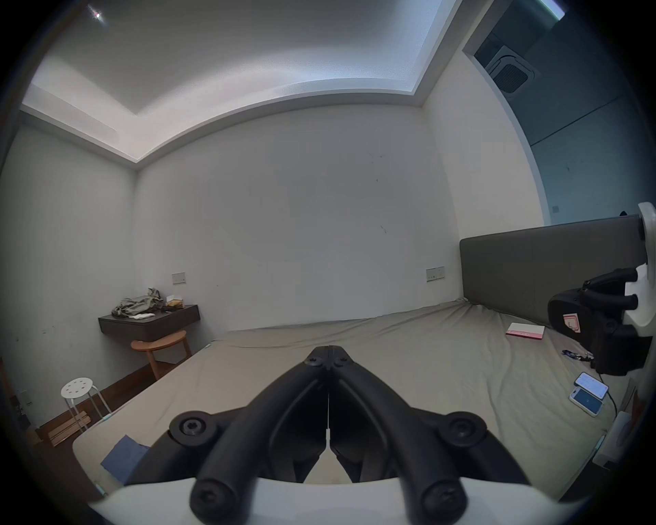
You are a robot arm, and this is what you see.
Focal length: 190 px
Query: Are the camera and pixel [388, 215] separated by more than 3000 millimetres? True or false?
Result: False
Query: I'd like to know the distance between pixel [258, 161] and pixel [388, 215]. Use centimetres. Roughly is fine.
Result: 115 centimetres
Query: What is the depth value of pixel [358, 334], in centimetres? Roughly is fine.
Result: It's roughly 114 centimetres from the lens.
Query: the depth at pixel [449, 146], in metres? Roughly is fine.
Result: That's 1.23 metres.
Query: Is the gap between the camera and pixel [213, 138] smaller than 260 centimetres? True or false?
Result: True
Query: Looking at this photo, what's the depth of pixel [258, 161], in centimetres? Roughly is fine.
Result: That's 141 centimetres.
